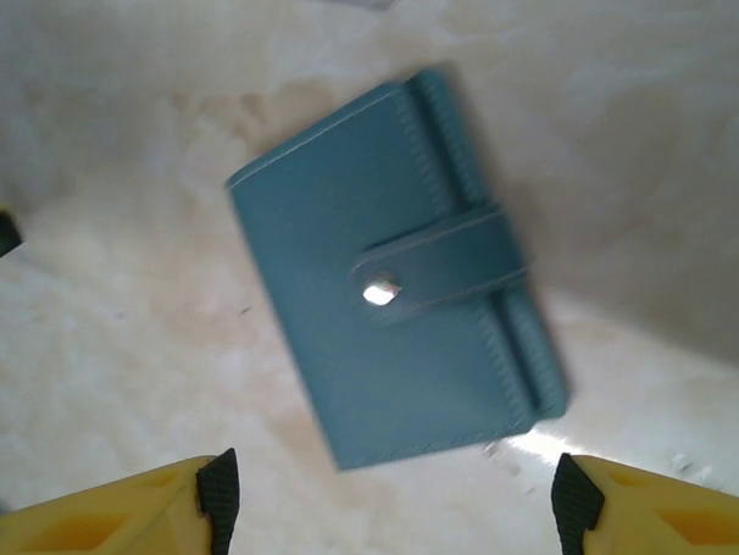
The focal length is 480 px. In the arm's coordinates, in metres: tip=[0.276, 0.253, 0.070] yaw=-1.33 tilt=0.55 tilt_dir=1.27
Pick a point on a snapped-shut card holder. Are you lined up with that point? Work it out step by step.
Snapped-shut card holder: at (366, 365)
Spot straight below the gripper: (475, 393)
Gap right in the picture ≈ -0.036 m
Gap up in the picture ≈ 0.003 m
Picture right, in the arm's axes = (cos(yaw), sin(yaw)) = (cos(-1.33), sin(-1.33)) = (0.238, -0.971)
Picture up, in the arm's axes = (-sin(yaw), cos(yaw)) = (0.971, 0.238)
Move = gap right × picture right + gap up × picture up = -0.036 × (0.238, -0.971) + 0.003 × (0.971, 0.238) = (-0.006, 0.036) m
New position = tip + move = (0.276, 0.253) + (-0.006, 0.036) = (0.270, 0.289) m
Length of the move = √((-0.006)² + 0.036²) = 0.036 m
Lined up (within 0.02 m)? 0.036 ≥ 0.02, so no
